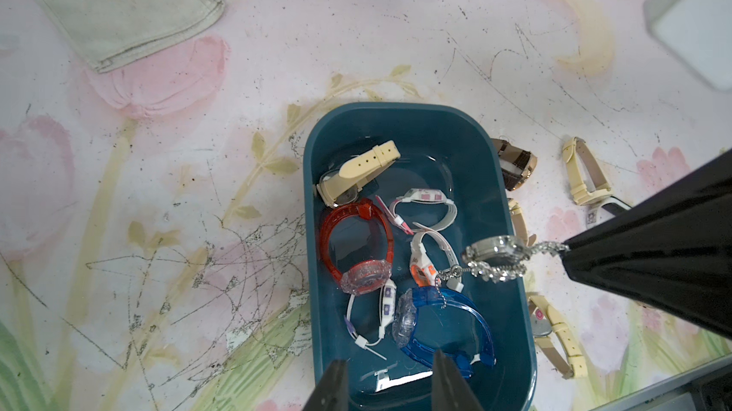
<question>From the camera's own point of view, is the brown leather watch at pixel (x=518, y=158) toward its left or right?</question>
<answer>right</answer>
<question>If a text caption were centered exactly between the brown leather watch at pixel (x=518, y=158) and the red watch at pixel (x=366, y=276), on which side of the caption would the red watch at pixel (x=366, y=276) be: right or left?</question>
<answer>left</answer>
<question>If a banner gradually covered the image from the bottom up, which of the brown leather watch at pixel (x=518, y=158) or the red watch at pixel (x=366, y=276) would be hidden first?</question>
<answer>the red watch</answer>
